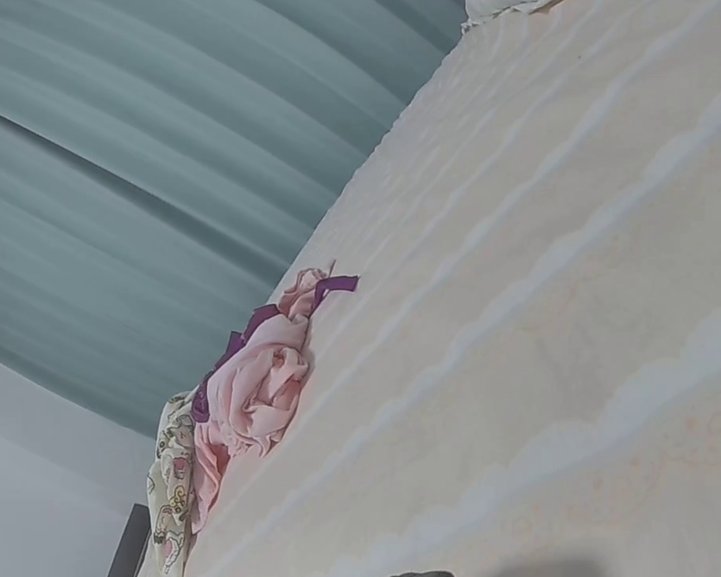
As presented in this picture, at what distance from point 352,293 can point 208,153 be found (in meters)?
1.379

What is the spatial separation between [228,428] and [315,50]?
1.289 meters

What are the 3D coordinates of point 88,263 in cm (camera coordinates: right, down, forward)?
(-131.0, -17.8, 185.6)

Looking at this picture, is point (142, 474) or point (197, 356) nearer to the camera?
point (197, 356)

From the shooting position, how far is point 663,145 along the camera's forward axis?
0.132m

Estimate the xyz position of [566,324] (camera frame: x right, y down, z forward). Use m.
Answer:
(0.069, 0.010, 0.127)

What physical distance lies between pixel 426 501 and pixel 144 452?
9.722 ft

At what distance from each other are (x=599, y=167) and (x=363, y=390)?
7.01 inches

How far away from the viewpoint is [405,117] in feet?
3.071

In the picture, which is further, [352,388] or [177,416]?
[177,416]

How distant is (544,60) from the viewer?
1.023 ft

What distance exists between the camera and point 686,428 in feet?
0.233

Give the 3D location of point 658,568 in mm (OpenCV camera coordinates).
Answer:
(61, 54, 57)

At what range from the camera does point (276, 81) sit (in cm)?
139.5

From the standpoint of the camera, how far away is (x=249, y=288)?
1.847 metres

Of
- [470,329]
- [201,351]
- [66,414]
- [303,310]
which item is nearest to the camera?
[470,329]

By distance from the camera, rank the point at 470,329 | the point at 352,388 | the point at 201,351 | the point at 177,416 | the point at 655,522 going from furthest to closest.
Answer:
the point at 201,351 > the point at 177,416 > the point at 352,388 > the point at 470,329 > the point at 655,522

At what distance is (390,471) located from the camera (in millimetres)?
169

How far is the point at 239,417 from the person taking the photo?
14.71 inches

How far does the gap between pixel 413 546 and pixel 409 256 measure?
22.1 cm

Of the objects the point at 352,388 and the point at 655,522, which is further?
the point at 352,388

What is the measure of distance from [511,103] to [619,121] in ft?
0.531

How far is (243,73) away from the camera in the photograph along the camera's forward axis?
4.550ft
